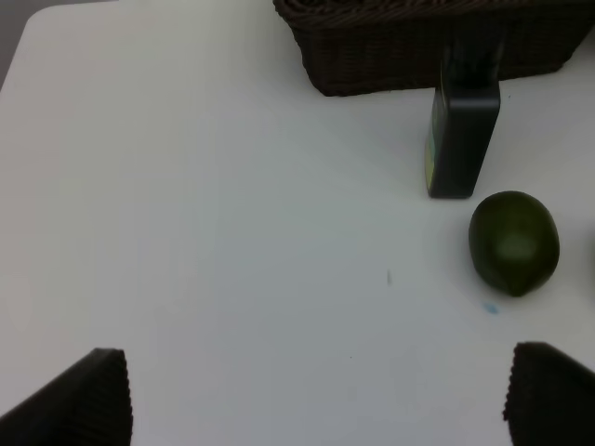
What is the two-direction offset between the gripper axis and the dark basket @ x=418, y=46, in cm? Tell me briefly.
Approximately 9.4 centimeters to the right and 2.9 centimeters up.
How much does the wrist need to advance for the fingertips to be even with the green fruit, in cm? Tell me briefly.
23.2 centimeters forward.
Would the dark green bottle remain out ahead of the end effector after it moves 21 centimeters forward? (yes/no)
Yes.
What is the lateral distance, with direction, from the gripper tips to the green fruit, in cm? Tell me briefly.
Something like 13.5 centimeters to the right.
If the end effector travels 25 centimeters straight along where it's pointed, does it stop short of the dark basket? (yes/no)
Yes.
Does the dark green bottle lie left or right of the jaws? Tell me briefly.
Right, as far as I can tell.
